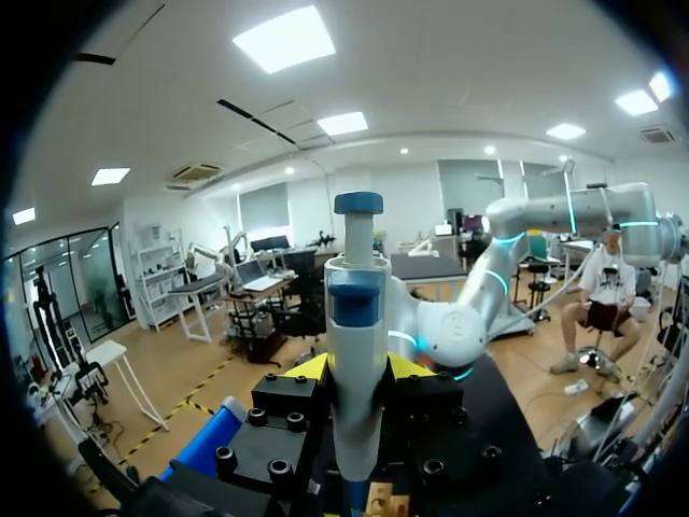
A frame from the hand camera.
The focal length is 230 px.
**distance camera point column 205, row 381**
1.70 m

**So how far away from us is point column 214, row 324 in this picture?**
3.09 m

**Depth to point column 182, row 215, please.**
3.97 m

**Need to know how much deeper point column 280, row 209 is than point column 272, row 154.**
2.08 m

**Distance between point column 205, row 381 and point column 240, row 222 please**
5.04 m

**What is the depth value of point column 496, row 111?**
2.05 m

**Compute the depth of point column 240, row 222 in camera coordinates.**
5.76 m

